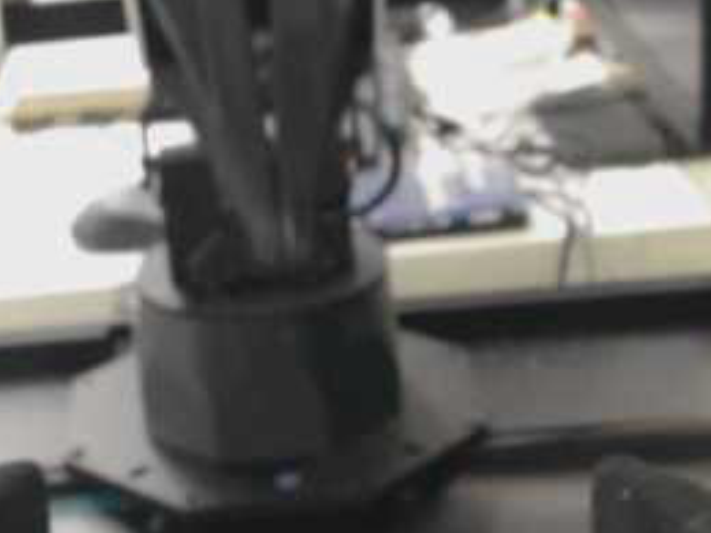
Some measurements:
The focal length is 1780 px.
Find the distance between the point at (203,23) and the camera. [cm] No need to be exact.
45cm
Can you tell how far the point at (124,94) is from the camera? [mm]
1504mm
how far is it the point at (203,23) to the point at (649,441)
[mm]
408mm
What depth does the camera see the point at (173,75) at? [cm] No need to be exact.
47cm
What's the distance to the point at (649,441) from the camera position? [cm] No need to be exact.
79cm
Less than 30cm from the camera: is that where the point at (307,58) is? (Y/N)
N
